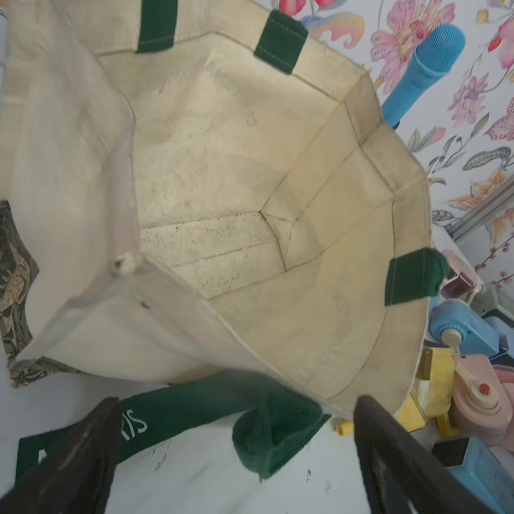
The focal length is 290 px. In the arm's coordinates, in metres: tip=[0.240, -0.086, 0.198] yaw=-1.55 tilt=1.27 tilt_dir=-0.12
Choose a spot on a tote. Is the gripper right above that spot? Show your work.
Tote: pixel (55, 156)
Spot straight below the gripper: (141, 492)
Offset right in the picture ≈ -0.096 m
Offset up in the picture ≈ 0.100 m
Picture right, in the arm's axes = (cos(yaw), sin(yaw)) = (cos(-1.55), sin(-1.55)) = (0.021, -1.000)
Picture up, in the arm's axes = (-sin(yaw), cos(yaw)) = (1.000, 0.021)
Move = offset right * picture right + offset up * picture up = -0.096 * (0.021, -1.000) + 0.100 * (1.000, 0.021) = (0.098, 0.098) m
Goal = tip + move = (0.240, -0.086) + (0.098, 0.098) = (0.338, 0.012) m
Length of the move = sqrt(0.098^2 + 0.098^2) = 0.139 m
Lined up (within 0.02 m)? 0.139 >= 0.02, so no
